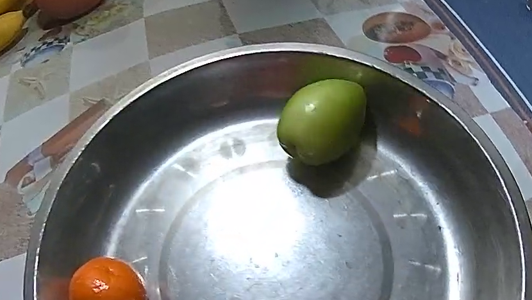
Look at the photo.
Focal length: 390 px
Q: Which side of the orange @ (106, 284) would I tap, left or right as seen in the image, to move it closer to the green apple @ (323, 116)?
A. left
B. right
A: A
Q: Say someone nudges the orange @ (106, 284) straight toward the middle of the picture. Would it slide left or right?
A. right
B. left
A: A
